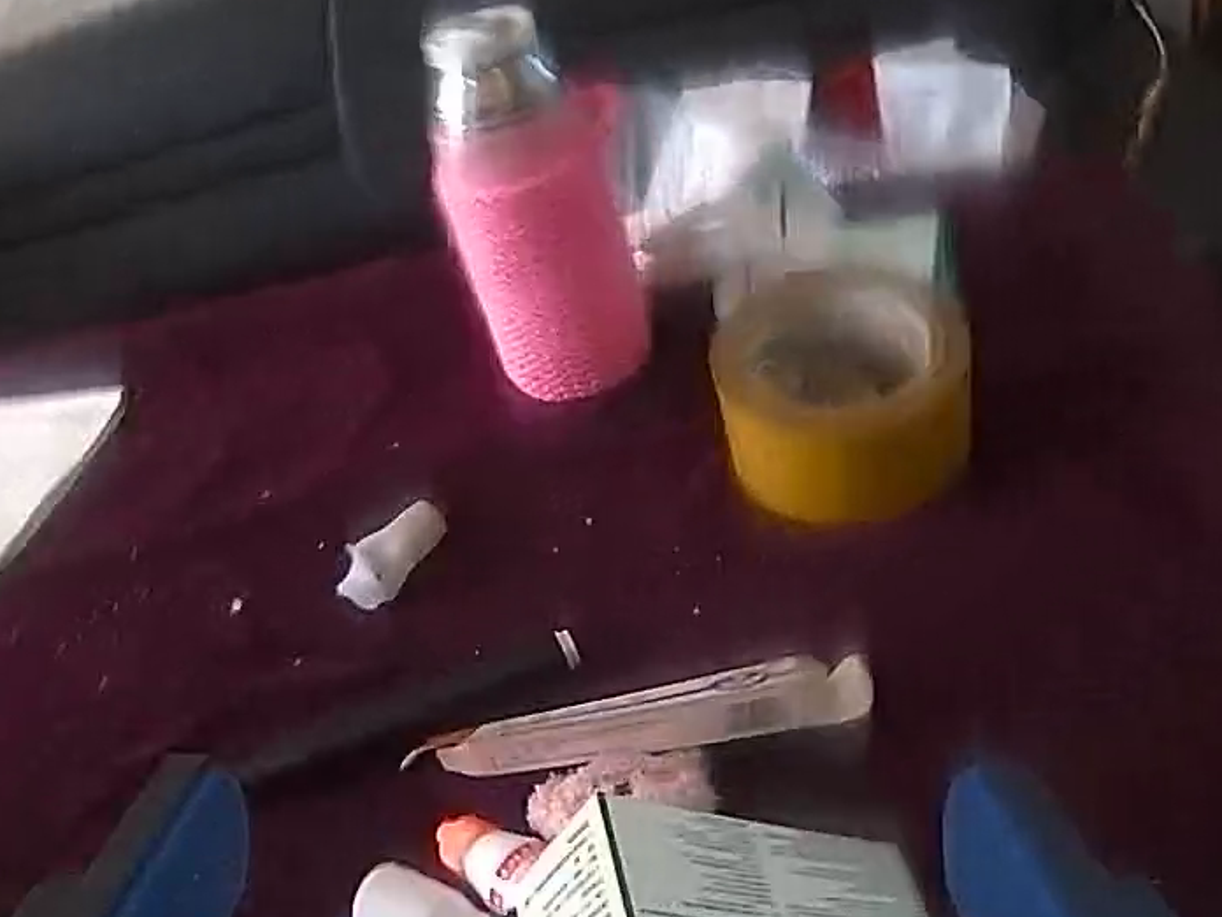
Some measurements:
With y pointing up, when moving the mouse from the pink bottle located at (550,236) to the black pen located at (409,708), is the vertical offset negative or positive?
negative
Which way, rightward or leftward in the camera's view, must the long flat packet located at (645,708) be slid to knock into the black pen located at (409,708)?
leftward
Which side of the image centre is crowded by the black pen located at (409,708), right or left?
left
